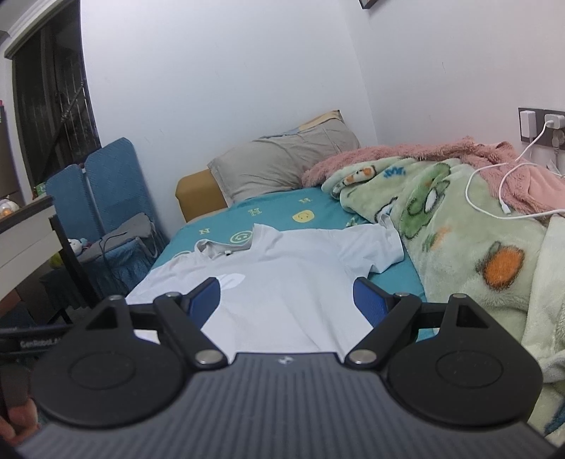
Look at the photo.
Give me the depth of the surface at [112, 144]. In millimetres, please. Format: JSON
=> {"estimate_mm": 1212}
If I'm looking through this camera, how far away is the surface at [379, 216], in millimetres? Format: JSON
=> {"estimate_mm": 615}
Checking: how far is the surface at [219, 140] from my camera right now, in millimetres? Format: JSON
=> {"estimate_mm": 1291}
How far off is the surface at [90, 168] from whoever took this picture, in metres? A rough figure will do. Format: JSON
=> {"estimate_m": 1.21}
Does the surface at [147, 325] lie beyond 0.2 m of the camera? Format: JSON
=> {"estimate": false}
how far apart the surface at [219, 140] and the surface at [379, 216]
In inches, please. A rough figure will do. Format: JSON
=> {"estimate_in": 38}
